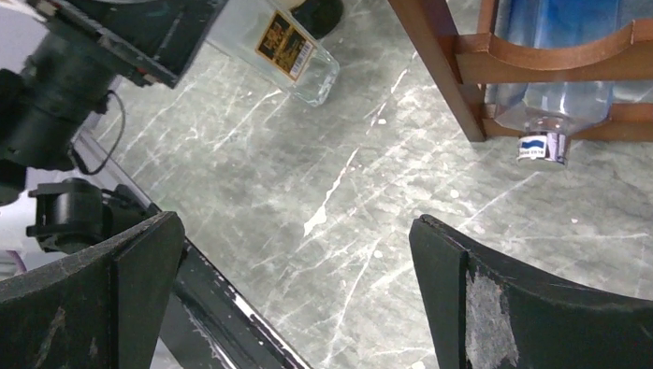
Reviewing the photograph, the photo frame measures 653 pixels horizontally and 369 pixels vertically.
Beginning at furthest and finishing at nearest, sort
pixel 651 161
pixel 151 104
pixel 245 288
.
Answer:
pixel 151 104 → pixel 245 288 → pixel 651 161

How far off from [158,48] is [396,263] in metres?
0.281

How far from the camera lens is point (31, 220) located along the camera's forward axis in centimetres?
44.3

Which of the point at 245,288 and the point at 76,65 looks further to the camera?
the point at 245,288

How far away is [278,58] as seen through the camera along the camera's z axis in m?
0.397

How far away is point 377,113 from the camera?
44.7 cm

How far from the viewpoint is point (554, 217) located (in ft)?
1.128

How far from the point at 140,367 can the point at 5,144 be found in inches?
10.55

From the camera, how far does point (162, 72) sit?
28.6 cm

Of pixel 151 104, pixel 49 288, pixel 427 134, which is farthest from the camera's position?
pixel 151 104

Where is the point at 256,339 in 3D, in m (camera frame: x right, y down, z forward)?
(-0.078, 0.172, 0.452)

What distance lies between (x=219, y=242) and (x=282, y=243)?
0.097 meters

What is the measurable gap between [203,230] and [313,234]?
0.170m

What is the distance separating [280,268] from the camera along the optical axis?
0.461 metres

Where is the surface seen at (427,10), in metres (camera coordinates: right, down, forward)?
(0.052, -0.091, 0.211)

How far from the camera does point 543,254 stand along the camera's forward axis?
34.1cm

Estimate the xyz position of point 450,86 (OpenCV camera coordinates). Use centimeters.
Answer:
(8.6, -6.9, 28.4)

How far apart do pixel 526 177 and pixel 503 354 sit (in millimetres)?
315

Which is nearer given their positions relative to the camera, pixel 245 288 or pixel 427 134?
pixel 427 134

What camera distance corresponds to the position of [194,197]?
554 millimetres

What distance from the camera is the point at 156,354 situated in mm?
513

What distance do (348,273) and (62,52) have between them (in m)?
0.315

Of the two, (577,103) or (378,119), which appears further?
(378,119)
